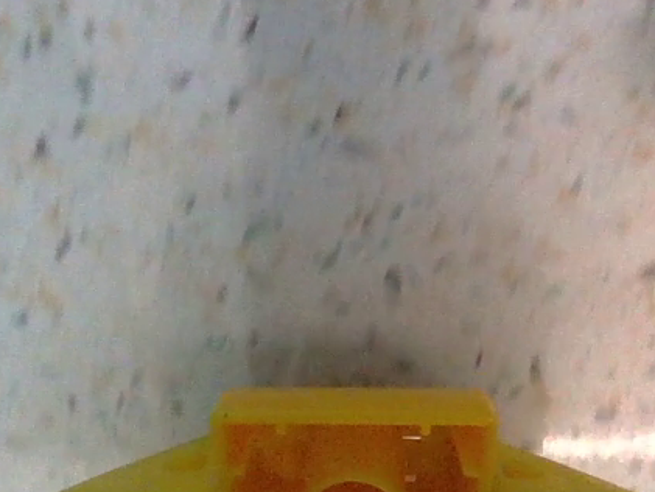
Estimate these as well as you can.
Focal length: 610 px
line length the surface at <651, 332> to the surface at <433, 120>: 0.04 m
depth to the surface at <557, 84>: 0.08 m
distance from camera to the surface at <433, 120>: 0.08 m
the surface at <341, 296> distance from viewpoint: 0.09 m
